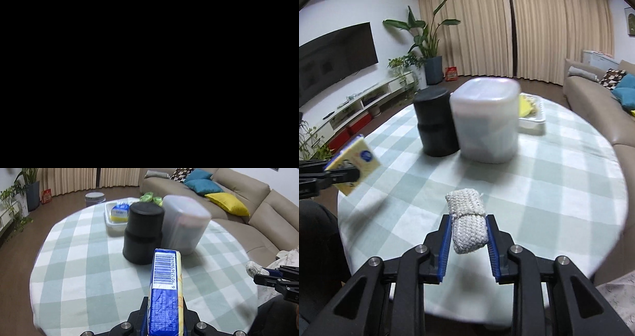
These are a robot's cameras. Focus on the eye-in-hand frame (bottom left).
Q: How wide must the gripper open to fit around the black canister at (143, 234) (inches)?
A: Roughly 3 inches.
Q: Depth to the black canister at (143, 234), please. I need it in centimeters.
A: Roughly 23 centimeters from the viewpoint.
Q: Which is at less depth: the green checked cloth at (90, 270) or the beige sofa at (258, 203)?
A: The green checked cloth.
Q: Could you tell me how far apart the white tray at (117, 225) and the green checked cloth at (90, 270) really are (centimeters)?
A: My estimate is 14 centimeters.
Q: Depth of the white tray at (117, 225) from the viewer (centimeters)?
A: 31 centimeters from the camera.
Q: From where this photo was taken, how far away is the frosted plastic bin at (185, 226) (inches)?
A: The frosted plastic bin at (185, 226) sits about 10 inches away.
